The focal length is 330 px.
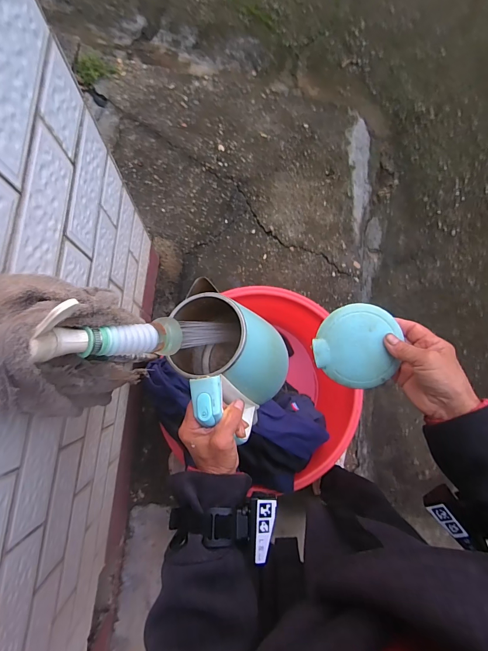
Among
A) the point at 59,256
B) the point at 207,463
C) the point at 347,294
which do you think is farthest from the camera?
the point at 347,294

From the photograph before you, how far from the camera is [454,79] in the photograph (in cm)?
144.5

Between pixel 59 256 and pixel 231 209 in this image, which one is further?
pixel 231 209

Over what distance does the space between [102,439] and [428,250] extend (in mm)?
1332

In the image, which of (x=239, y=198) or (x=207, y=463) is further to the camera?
(x=239, y=198)

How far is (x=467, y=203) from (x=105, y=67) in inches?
60.60

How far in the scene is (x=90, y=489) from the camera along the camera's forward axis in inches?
26.81

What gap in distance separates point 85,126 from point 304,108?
3.733 ft

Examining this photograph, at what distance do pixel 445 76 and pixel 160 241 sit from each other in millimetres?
1430

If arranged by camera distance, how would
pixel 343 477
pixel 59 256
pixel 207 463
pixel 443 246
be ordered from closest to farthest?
1. pixel 207 463
2. pixel 59 256
3. pixel 343 477
4. pixel 443 246

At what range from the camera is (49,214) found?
40.7 centimetres

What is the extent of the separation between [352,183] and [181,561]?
133.3cm

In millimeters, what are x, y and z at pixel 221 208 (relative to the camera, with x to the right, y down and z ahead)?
(-83, -427, 1209)

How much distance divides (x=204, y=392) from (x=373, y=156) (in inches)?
56.33

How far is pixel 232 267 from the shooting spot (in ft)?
3.888

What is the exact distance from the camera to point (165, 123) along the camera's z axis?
1261 millimetres

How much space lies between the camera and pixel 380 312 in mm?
394

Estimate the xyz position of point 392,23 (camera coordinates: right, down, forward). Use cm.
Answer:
(66.3, -134.6, 148.7)

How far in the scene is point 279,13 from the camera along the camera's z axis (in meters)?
1.450

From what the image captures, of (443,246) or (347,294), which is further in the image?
(443,246)

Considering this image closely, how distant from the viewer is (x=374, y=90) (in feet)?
4.790

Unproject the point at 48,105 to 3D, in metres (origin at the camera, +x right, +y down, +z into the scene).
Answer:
(-0.228, -0.257, 0.386)

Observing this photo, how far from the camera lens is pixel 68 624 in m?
0.635
